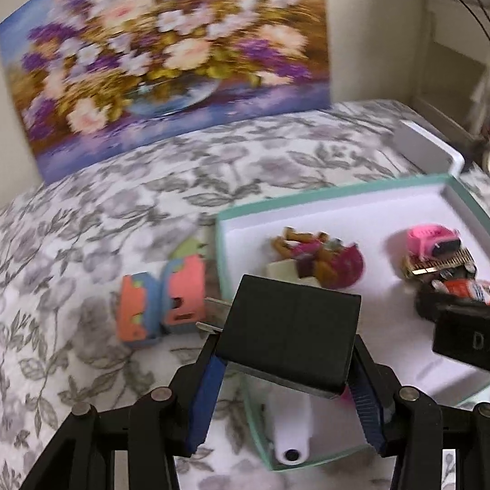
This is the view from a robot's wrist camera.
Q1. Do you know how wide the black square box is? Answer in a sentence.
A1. From the image, the width of the black square box is estimated at 0.049 meters.

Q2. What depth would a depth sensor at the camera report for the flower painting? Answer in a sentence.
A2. The camera is separated from the flower painting by 0.302 meters.

